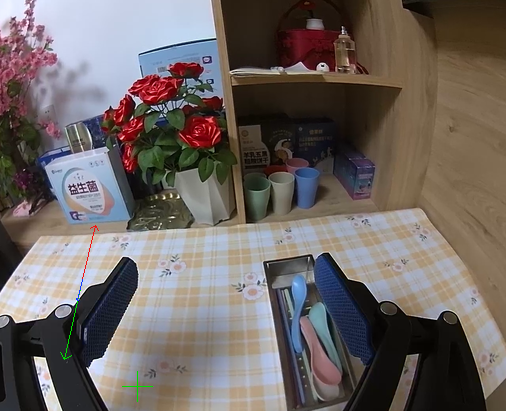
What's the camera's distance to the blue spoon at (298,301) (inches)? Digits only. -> 16.0
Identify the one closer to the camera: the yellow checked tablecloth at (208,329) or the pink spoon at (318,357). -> pink spoon
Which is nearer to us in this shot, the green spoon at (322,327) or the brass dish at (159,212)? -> green spoon
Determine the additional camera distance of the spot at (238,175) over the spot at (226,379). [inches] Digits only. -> 10.0
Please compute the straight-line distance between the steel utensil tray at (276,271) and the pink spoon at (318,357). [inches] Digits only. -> 7.8
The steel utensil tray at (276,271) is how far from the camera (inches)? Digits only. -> 18.3
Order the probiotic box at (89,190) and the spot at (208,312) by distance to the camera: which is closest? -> spot at (208,312)
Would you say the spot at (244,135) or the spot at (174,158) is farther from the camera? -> spot at (244,135)
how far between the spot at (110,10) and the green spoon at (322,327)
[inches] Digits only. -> 43.9
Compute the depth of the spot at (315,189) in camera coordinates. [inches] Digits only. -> 26.7
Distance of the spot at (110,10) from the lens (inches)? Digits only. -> 22.0
